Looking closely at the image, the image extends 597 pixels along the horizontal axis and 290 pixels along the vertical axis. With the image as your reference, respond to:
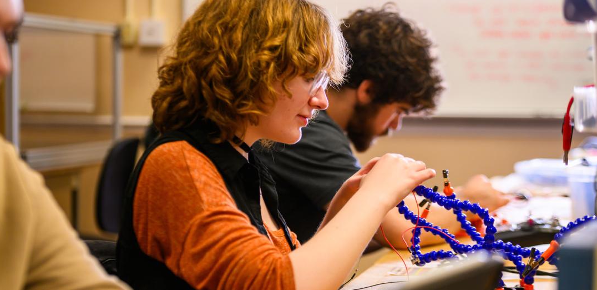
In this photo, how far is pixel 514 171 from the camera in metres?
3.15

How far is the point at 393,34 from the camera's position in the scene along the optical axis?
1889 millimetres

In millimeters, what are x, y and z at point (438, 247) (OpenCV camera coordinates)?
(330, 243, 1645)

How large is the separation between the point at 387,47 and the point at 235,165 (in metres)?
0.89

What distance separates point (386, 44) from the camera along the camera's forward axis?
1.86 meters

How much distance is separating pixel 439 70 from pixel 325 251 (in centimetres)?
113

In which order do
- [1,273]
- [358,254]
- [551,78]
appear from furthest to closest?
[551,78] > [358,254] > [1,273]

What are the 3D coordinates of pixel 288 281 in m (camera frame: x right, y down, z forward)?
(-0.01, 0.19, 0.93)

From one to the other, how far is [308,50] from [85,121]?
8.21ft

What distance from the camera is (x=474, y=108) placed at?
316 cm

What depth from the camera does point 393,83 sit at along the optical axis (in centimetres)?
185

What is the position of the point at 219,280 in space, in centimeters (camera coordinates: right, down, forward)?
(-11, 19, 94)

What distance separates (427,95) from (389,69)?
0.15 m

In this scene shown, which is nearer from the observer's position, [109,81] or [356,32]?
[356,32]

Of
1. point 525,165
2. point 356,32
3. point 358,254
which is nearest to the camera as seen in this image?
point 358,254

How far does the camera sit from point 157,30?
3329mm

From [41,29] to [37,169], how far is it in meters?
0.64

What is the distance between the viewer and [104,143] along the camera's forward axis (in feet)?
10.8

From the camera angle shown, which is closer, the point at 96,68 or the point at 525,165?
the point at 525,165

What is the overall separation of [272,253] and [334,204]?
0.36 m

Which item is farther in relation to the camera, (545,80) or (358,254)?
(545,80)

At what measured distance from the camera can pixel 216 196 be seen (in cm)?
98

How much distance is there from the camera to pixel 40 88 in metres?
3.21
